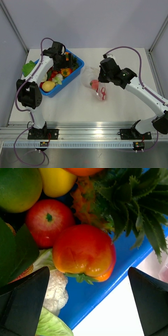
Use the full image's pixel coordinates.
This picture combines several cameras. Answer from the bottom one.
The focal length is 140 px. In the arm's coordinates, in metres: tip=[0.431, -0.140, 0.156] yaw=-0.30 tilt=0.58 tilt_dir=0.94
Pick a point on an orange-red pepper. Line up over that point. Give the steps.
Orange-red pepper: pixel (83, 252)
Where the gripper would land: (89, 270)
Error right in the picture ≈ -0.006 m
Error up in the picture ≈ 0.019 m
Picture right, in the arm's axes = (cos(yaw), sin(yaw)) = (cos(-0.30), sin(-0.30)) = (0.955, -0.296)
Picture up, in the arm's axes = (-sin(yaw), cos(yaw)) = (0.296, 0.955)
Move = error right · picture right + error up · picture up = -0.006 · (0.955, -0.296) + 0.019 · (0.296, 0.955) = (0.000, 0.020) m
Goal = tip + move = (0.431, -0.140) + (0.000, 0.020) = (0.431, -0.120) m
Distance to move = √(0.000² + 0.020²) = 0.02000 m
Lined up before the move (within 0.02 m)? 0.02000 ≥ 0.02, so no
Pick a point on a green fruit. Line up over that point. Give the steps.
Green fruit: pixel (11, 187)
Where the gripper would land: (89, 270)
Error right in the picture ≈ -0.080 m
Error up in the picture ≈ 0.085 m
Picture right, in the arm's axes = (cos(yaw), sin(yaw)) = (cos(-0.30), sin(-0.30)) = (0.955, -0.296)
Picture up, in the arm's axes = (-sin(yaw), cos(yaw)) = (0.296, 0.955)
Move = error right · picture right + error up · picture up = -0.080 · (0.955, -0.296) + 0.085 · (0.296, 0.955) = (-0.051, 0.105) m
Goal = tip + move = (0.431, -0.140) + (-0.051, 0.105) = (0.380, -0.035) m
Distance to move = √((-0.051)² + 0.105²) = 0.117 m
Lined up before the move (within 0.02 m)? 0.117 ≥ 0.02, so no
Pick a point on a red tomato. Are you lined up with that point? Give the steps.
Red tomato: pixel (48, 220)
Where the gripper would land: (89, 270)
Error right in the picture ≈ -0.045 m
Error up in the picture ≈ 0.048 m
Picture right, in the arm's axes = (cos(yaw), sin(yaw)) = (cos(-0.30), sin(-0.30)) = (0.955, -0.296)
Picture up, in the arm's axes = (-sin(yaw), cos(yaw)) = (0.296, 0.955)
Move = error right · picture right + error up · picture up = -0.045 · (0.955, -0.296) + 0.048 · (0.296, 0.955) = (-0.029, 0.059) m
Goal = tip + move = (0.431, -0.140) + (-0.029, 0.059) = (0.402, -0.081) m
Distance to move = √((-0.029)² + 0.059²) = 0.066 m
Lined up (within 0.02 m)? 0.066 ≥ 0.02, so no
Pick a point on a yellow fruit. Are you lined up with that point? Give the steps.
Yellow fruit: pixel (56, 180)
Where the gripper would land: (89, 270)
Error right in the picture ≈ -0.031 m
Error up in the picture ≈ 0.099 m
Picture right, in the arm's axes = (cos(yaw), sin(yaw)) = (cos(-0.30), sin(-0.30)) = (0.955, -0.296)
Picture up, in the arm's axes = (-sin(yaw), cos(yaw)) = (0.296, 0.955)
Move = error right · picture right + error up · picture up = -0.031 · (0.955, -0.296) + 0.099 · (0.296, 0.955) = (0.000, 0.104) m
Goal = tip + move = (0.431, -0.140) + (0.000, 0.104) = (0.431, -0.036) m
Distance to move = √(0.000² + 0.104²) = 0.104 m
Lined up (within 0.02 m)? 0.104 ≥ 0.02, so no
